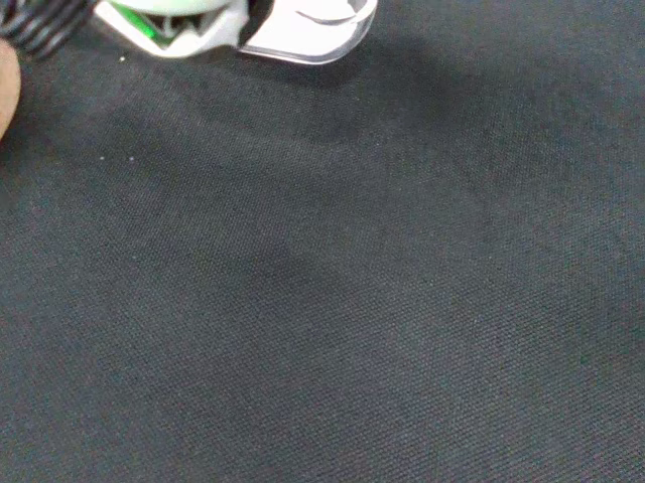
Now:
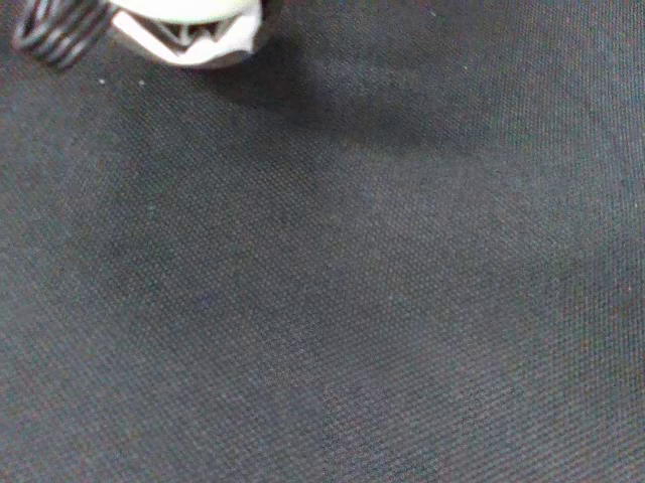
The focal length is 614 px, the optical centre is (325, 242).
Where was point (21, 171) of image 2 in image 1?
[42, 231]
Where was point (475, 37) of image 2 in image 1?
[394, 113]
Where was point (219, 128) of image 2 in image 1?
[189, 193]
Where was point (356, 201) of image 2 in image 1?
[289, 251]
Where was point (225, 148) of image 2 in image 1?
[192, 210]
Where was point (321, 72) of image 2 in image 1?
[270, 146]
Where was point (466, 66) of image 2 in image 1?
[384, 138]
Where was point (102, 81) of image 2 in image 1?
[102, 157]
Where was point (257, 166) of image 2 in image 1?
[216, 224]
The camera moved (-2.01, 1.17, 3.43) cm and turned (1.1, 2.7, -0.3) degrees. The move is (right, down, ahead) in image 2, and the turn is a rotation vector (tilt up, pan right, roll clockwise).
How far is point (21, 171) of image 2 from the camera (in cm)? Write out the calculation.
Same point in image 1: (42, 231)
Lens distortion: small
Corrected for the turn = (42, 231) rotated by (-1.1, -2.7, 0.3) degrees = (6, 241)
Parallax in y = 241 - 171 = 70 px
Pixels from centre = 241 - 242 = -1 px
Depth = (focal length × move down - pixels from centre × move ahead) / parallax = (614 × 1.17 - (-1) × 3.43) / 70 = (718.38 - (-3.43)) / 70 = 721.81 / 70 = 10.3 cm
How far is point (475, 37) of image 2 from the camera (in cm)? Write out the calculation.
Same point in image 1: (394, 113)
Lens distortion: small
Corrected for the turn = (394, 113) rotated by (-1.1, -2.7, 0.3) degrees = (365, 126)
Parallax in x = 365 - 475 = -110 px
Pixels from centre = 365 - 325 = 40 px
Depth = (focal length × move right - pixels from centre × move ahead) / parallax = (614 × (-2.01) - 40 × 3.43) / (-110) = (-1234.14 - 137.2) / (-110) = -1371.34 / (-110) = 12.5 cm
